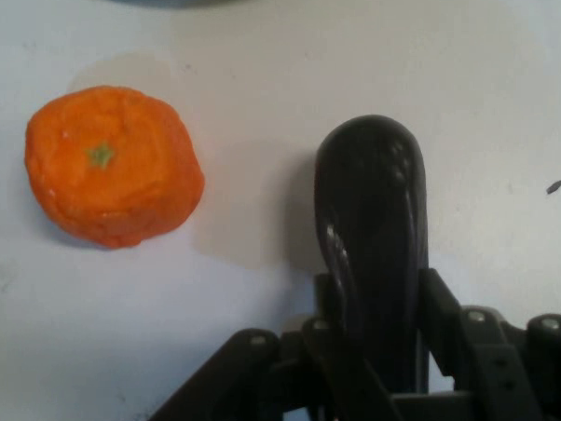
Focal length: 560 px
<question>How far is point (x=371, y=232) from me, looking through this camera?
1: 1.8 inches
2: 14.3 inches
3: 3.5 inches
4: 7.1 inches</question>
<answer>4: 7.1 inches</answer>
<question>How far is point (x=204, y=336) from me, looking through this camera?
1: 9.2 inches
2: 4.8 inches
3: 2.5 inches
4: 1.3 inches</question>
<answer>1: 9.2 inches</answer>
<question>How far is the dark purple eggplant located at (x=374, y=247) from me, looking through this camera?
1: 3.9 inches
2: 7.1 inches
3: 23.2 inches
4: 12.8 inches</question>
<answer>2: 7.1 inches</answer>
